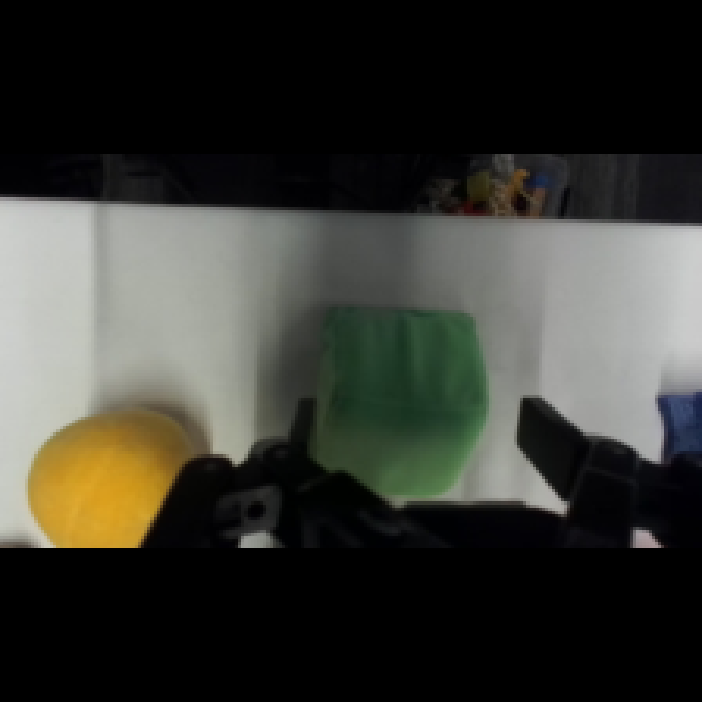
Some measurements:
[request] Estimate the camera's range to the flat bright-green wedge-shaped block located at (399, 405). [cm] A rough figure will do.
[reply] about 17 cm
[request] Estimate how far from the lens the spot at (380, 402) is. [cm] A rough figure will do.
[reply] about 17 cm
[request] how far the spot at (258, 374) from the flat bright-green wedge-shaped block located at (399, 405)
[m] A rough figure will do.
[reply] about 0.08 m
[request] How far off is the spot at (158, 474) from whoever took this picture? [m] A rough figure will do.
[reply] about 0.16 m
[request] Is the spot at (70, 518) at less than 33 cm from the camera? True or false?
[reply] true
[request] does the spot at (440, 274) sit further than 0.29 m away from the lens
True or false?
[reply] false
